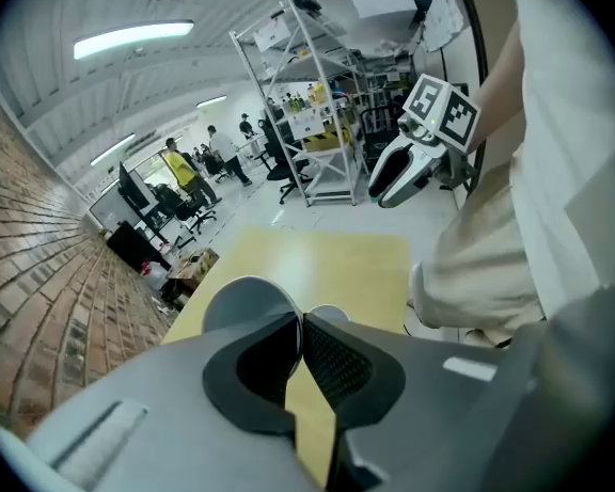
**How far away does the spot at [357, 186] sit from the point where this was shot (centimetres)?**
It's about 192.8 centimetres away.

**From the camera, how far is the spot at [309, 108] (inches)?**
Depth: 42.6 inches.

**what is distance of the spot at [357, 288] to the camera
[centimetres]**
About 33.5 centimetres.

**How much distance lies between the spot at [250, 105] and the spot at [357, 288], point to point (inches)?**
They're about 209.8 inches apart.

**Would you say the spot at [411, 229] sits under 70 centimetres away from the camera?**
No

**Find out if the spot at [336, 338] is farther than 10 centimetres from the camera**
No

